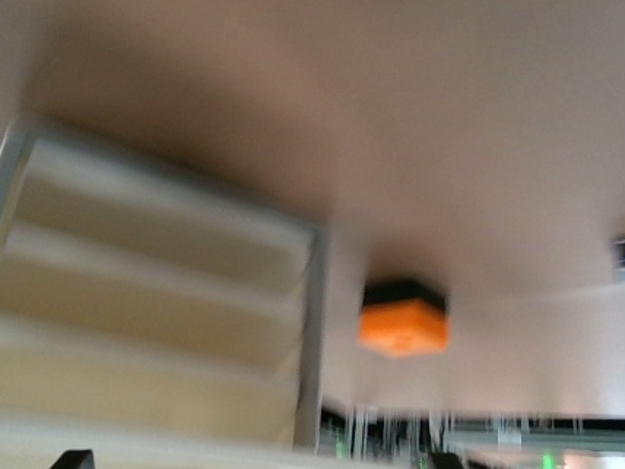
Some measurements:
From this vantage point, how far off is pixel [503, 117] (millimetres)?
371
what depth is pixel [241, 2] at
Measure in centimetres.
30.8
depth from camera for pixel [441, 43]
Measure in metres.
0.321
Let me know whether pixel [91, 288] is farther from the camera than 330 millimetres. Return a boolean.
True
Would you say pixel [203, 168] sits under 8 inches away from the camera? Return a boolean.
False
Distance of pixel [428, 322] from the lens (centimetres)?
61.7
